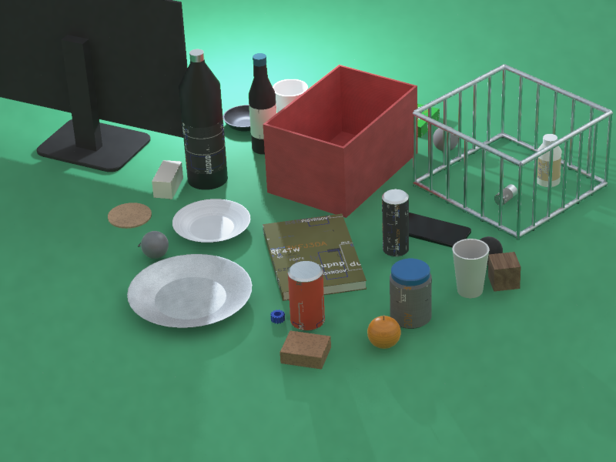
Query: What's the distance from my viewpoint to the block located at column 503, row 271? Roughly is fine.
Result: 3.2m or so.
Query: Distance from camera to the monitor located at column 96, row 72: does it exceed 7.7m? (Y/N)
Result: N
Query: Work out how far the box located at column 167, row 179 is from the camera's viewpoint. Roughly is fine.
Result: The depth is 3.5m.
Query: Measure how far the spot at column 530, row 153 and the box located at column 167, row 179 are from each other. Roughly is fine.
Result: I get 0.8m.
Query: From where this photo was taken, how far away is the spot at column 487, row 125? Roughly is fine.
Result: The spot at column 487, row 125 sits about 3.6m away.
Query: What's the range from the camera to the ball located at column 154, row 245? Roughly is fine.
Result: Close to 3.3m.
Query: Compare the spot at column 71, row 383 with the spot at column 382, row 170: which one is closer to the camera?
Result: The spot at column 71, row 383, I think.
